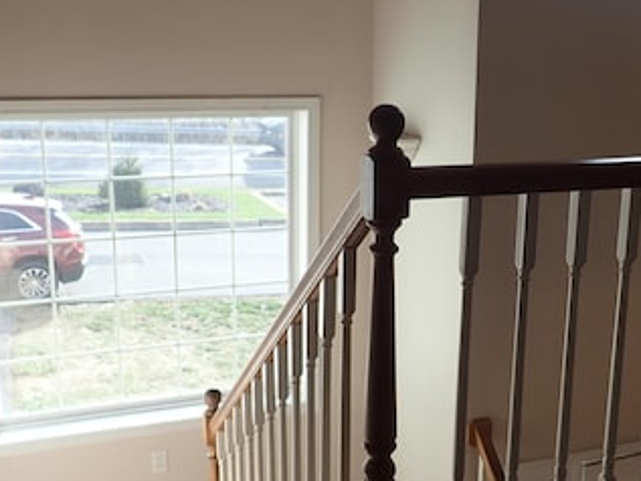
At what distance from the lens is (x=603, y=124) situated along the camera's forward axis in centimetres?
381

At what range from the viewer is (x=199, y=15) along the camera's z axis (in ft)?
14.2

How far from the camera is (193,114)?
4.49 metres

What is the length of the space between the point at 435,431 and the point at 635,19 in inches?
78.3

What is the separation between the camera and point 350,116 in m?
4.67

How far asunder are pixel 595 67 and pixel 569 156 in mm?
381

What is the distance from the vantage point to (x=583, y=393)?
13.3 feet

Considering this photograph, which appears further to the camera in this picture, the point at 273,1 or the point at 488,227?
the point at 273,1

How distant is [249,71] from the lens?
4469 mm

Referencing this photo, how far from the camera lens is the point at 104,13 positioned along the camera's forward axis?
4.23 m

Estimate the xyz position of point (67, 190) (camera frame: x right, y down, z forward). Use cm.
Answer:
(-118, -23, 455)

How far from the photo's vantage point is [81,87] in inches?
168

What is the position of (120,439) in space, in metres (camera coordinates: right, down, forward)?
(-0.99, 1.00, 4.76)

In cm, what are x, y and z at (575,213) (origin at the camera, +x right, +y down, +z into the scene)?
(45, -5, 159)

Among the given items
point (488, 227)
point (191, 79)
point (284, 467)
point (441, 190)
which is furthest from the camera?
point (191, 79)

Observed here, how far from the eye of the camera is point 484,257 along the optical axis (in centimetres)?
379

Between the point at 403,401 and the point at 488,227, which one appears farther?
the point at 403,401

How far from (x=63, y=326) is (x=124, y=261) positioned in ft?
1.41

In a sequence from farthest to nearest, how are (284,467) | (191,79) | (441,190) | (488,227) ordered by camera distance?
(191,79) > (488,227) > (284,467) > (441,190)

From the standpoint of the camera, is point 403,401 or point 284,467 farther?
point 403,401

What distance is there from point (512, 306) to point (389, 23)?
1.51m

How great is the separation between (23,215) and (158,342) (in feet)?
3.02

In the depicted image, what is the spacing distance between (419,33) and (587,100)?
32.5 inches
